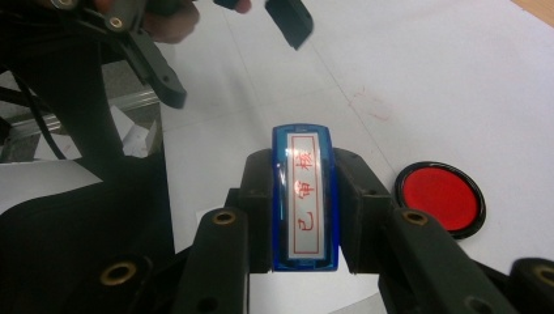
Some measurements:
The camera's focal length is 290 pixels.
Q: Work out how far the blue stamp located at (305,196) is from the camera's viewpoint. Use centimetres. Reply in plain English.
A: From where the picture was taken, the blue stamp located at (305,196) is about 8.3 centimetres away.
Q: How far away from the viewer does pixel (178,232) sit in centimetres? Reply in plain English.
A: The z-distance from the camera to pixel (178,232) is 23.6 centimetres.
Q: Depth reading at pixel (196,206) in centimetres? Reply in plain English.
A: From where the picture was taken, pixel (196,206) is about 24.9 centimetres away.
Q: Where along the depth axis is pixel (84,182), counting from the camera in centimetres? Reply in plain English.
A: The distance between the lens and pixel (84,182) is 30.5 centimetres.
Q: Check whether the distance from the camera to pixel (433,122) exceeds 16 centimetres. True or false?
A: True
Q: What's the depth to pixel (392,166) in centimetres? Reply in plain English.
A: Along the camera's viewing axis, pixel (392,166) is 26.0 centimetres out.
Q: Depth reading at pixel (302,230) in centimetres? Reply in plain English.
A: From where the picture was taken, pixel (302,230) is about 8.0 centimetres away.
